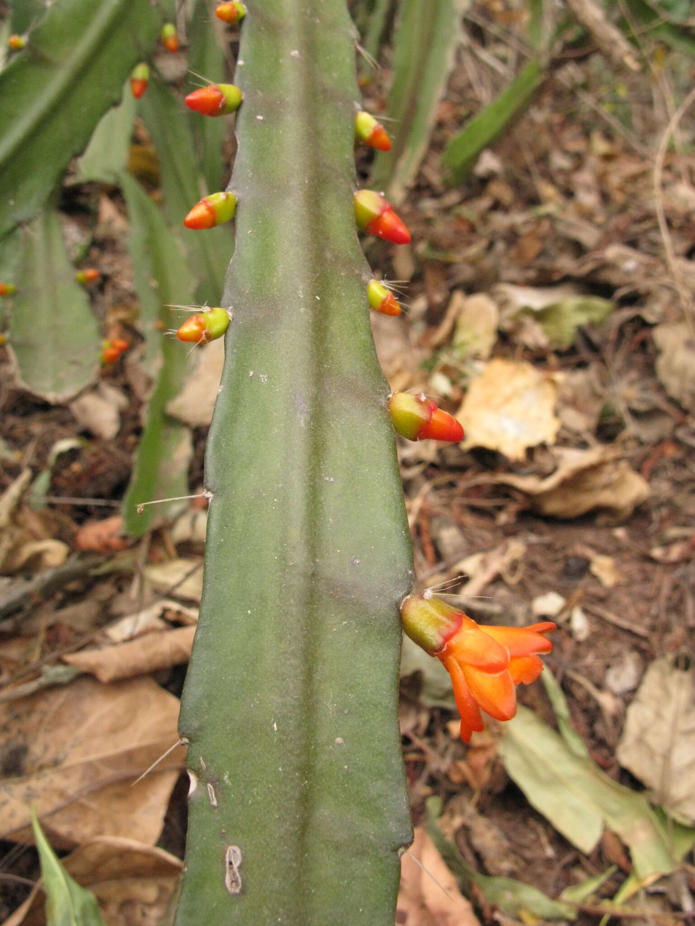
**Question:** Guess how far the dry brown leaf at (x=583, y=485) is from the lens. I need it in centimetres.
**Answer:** About 35.4 centimetres.

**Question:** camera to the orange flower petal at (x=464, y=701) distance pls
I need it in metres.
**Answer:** Looks like 0.181 metres.

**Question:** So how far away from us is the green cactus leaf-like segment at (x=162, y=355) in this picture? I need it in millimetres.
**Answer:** About 321 millimetres.

